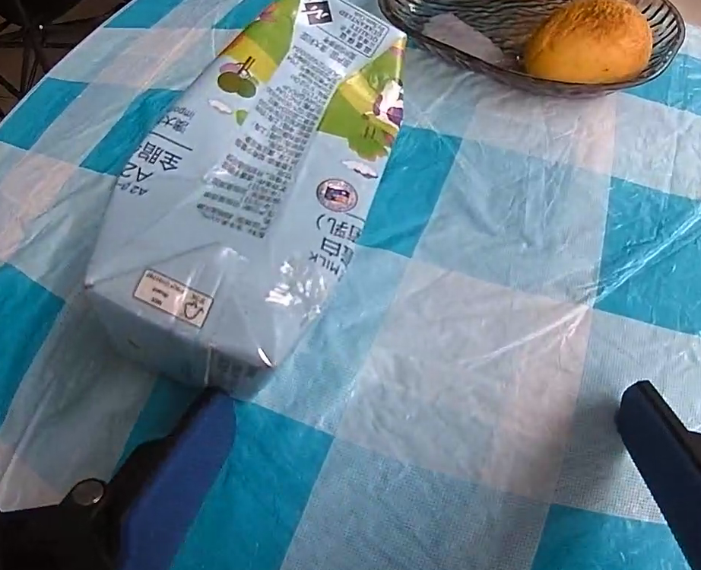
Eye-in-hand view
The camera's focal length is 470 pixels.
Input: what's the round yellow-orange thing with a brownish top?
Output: it looks like a piece of fruit, maybe a mango or a citrus fruit.
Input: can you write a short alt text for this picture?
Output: a gripper's two jaws reach over a checked, plastic-covered table with a carton lying on it and a dish of fruit at the far edge.
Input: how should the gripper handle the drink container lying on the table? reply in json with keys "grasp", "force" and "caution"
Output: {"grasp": "close the jaws across its narrower sides, near the middle", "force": "gentle but firm", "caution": "it may be open or still hold liquid, so don't squeeze hard or tip it"}
Input: The spot at pixel 560,98 farther than the pale blue milk carton at 253,177 by? Roughly is fine.
Output: I'd say 59 mm.
